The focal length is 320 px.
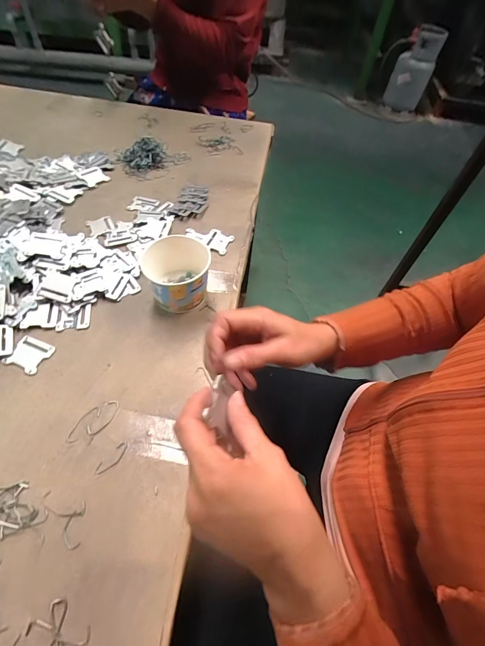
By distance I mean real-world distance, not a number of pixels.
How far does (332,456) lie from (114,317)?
353 mm

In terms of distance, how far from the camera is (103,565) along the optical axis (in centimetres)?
30.1

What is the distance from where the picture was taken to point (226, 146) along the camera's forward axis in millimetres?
784

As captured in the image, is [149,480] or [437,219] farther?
[437,219]

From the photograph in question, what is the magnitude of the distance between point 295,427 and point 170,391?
176 mm

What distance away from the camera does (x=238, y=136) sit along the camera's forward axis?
820mm

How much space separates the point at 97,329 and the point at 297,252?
68.99 inches

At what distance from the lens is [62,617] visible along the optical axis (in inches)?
10.94

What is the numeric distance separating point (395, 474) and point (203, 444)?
22.9 centimetres

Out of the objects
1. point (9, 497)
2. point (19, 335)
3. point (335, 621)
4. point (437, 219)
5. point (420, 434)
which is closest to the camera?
point (335, 621)

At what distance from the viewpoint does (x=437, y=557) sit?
217mm

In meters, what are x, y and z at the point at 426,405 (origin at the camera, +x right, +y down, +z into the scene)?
(0.145, 0.065, 0.249)

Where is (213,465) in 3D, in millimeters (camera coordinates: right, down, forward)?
(-17, 82, 183)

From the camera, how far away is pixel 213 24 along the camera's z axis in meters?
0.804

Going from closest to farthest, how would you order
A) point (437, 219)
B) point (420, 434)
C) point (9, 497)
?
point (420, 434) → point (9, 497) → point (437, 219)

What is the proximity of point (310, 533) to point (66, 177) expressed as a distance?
0.712 meters

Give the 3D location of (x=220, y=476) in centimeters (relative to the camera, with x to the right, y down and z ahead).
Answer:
(-1.2, 8.7, 17.9)

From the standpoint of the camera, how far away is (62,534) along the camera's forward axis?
0.311 m

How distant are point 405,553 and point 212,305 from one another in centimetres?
36.1

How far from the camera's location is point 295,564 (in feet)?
0.567

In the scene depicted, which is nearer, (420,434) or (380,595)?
(420,434)

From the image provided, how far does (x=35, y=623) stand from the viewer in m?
0.274

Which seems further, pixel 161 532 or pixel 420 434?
pixel 161 532
